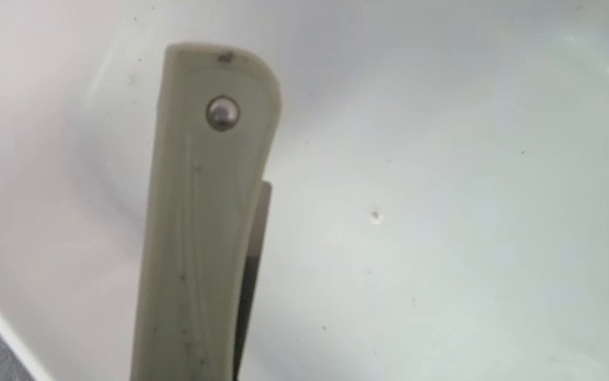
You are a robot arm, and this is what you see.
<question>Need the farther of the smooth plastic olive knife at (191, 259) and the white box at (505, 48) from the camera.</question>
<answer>The white box</answer>
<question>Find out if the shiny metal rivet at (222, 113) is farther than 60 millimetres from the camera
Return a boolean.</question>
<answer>True</answer>
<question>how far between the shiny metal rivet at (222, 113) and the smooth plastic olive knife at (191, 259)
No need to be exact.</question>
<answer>25 millimetres</answer>
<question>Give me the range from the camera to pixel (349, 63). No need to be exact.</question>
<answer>150 millimetres</answer>
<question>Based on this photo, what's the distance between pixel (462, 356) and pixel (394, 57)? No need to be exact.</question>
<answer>87 millimetres</answer>
